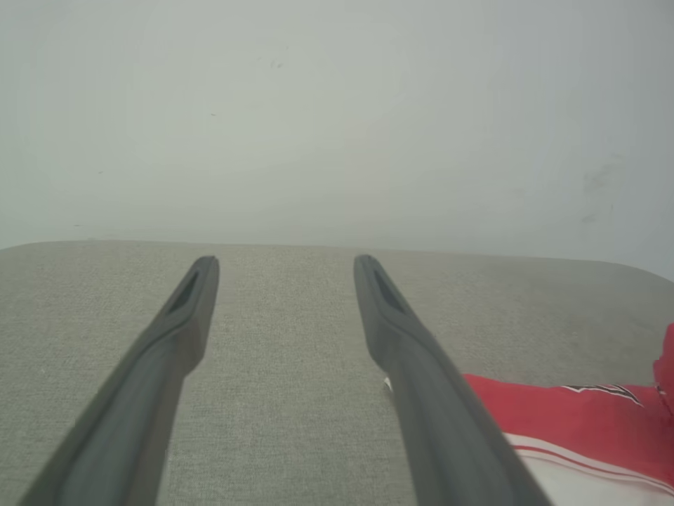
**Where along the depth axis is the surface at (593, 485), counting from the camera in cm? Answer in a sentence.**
Relative to the camera, the surface at (593, 485) sits at a depth of 24.0 centimeters.

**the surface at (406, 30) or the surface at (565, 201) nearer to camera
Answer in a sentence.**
Out of the surface at (406, 30) and the surface at (565, 201), closest to the camera is the surface at (406, 30).

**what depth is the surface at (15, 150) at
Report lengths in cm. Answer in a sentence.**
From the viewpoint of this photo, the surface at (15, 150) is 54.1 centimeters away.

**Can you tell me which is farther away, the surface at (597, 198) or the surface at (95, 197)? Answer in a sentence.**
From the camera's viewpoint, the farther of the surface at (597, 198) and the surface at (95, 197) is the surface at (597, 198).

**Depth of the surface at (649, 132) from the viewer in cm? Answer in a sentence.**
The z-distance from the camera to the surface at (649, 132) is 78.1 centimeters.

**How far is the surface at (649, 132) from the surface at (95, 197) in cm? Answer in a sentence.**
In the real scene, the surface at (649, 132) and the surface at (95, 197) are separated by 116.1 centimeters, point to point.

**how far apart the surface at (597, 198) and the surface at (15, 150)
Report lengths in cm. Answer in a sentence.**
The estimated distance from the surface at (15, 150) to the surface at (597, 198) is 121.0 centimeters.

